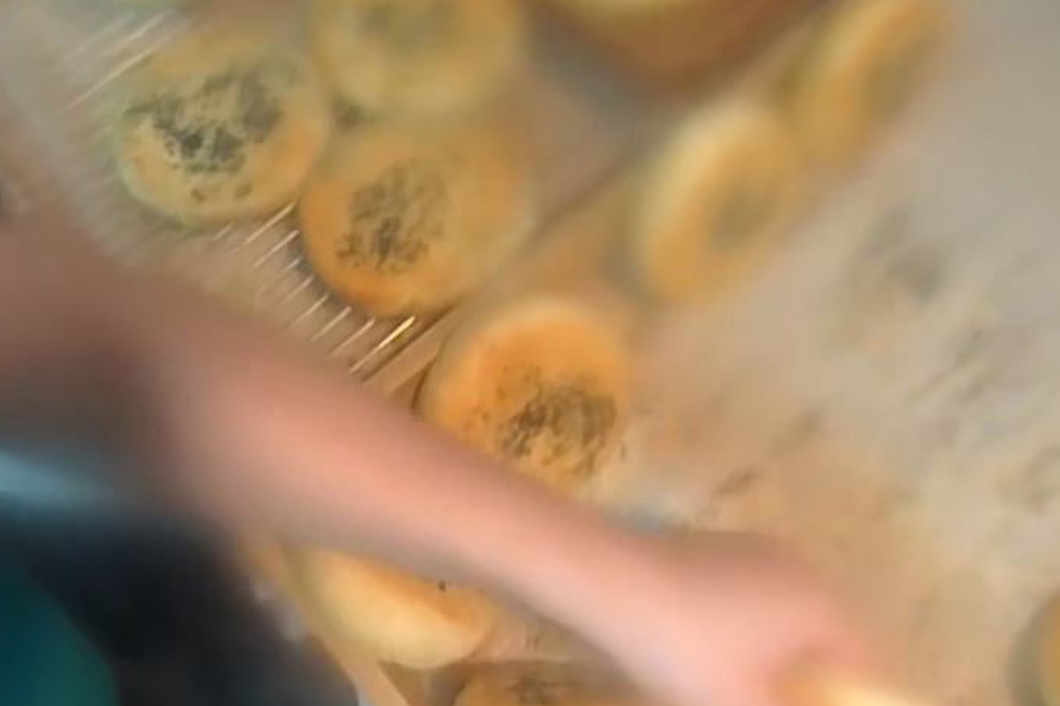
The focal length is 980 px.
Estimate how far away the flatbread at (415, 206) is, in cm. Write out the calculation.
Edge pixels: (296, 212), (535, 212)
Actual size ≈ 12.4 cm
Size in the image = 535 − 296 = 239 px
Distance = focal length × actual size ÷ size in the image = 980 × 12.4 ÷ 239 = 50.8 cm
